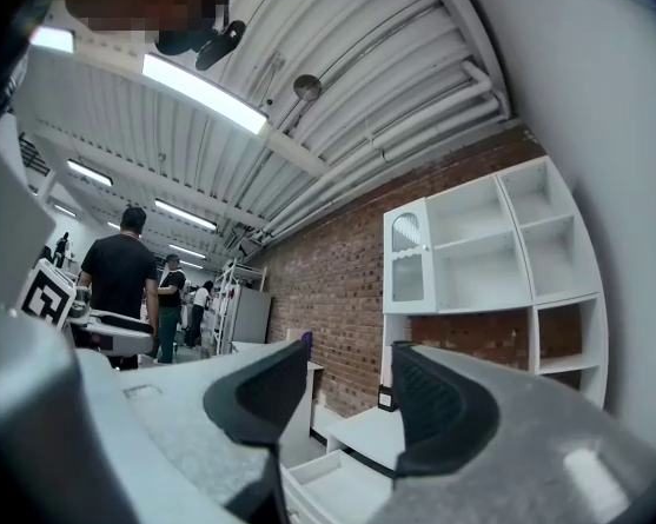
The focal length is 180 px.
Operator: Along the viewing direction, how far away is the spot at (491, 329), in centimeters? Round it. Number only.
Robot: 70
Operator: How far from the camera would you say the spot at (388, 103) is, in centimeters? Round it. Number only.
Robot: 117
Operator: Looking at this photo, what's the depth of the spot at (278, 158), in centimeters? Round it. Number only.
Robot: 196
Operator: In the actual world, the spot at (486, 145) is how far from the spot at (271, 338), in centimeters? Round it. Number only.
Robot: 340
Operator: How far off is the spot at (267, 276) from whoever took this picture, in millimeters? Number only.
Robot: 3389
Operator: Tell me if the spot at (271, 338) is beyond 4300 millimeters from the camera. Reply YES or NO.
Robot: NO.
